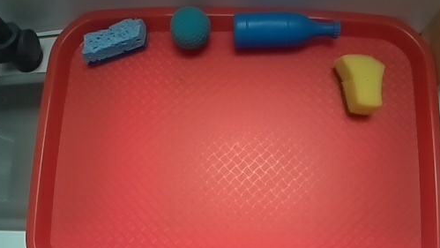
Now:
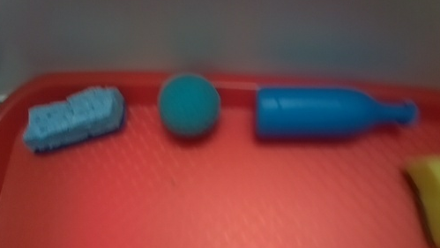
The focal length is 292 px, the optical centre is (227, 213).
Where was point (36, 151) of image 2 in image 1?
[89, 63]
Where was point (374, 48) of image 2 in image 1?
out of view
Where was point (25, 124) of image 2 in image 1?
[81, 46]
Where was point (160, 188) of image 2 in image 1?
[173, 83]
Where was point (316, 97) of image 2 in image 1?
[272, 19]
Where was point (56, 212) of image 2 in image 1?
[106, 101]
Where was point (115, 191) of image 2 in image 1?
[144, 87]
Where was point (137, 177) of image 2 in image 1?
[157, 77]
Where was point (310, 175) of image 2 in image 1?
[270, 72]
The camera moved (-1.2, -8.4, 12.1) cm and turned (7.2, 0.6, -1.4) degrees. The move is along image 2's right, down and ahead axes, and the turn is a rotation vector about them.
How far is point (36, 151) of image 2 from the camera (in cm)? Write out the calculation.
Same point in image 1: (89, 63)
Lens distortion: too large to triangulate
Depth by eye ≈ 21.0 cm
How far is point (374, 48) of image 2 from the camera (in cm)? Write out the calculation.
Same point in image 1: out of view, so can't triangulate
Depth by eye ≈ 19.8 cm
